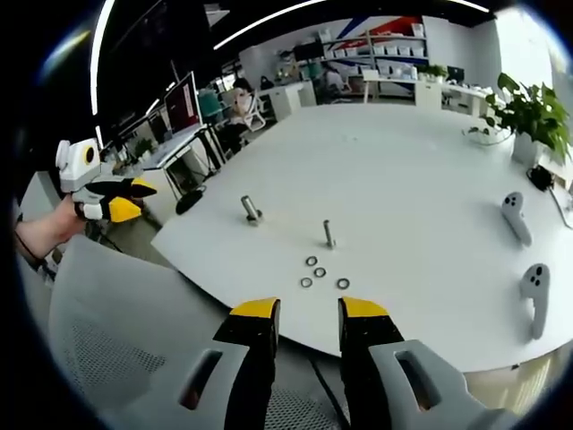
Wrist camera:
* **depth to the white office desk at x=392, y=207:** 343 millimetres
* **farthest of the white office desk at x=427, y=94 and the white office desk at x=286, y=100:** The white office desk at x=286, y=100
